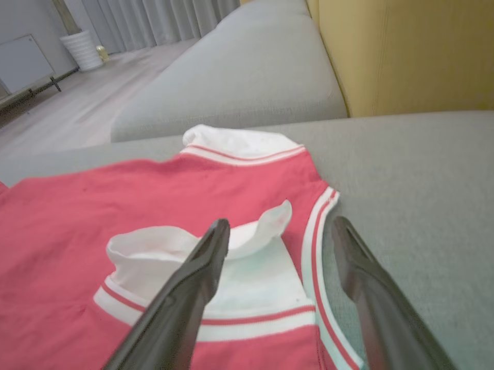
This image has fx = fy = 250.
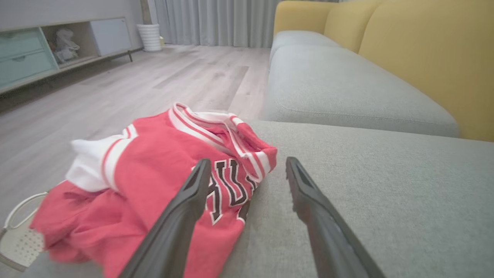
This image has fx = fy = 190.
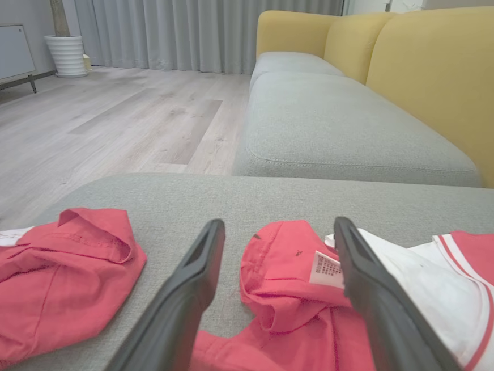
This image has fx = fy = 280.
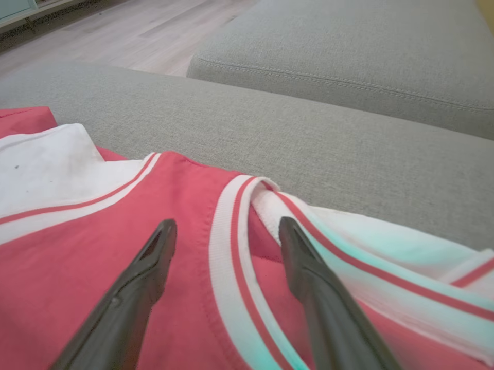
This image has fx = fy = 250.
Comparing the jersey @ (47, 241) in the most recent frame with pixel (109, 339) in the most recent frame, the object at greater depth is the jersey @ (47, 241) in the most recent frame.
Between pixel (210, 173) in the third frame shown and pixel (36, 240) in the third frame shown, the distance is 101.6 centimeters.
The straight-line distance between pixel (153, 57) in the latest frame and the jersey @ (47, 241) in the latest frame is 150.6 centimeters.
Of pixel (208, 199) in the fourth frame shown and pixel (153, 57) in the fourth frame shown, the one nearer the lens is pixel (208, 199) in the fourth frame shown.
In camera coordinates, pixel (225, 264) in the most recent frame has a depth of 10.2 centimeters.
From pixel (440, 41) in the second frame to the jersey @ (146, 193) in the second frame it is 102.9 centimeters.
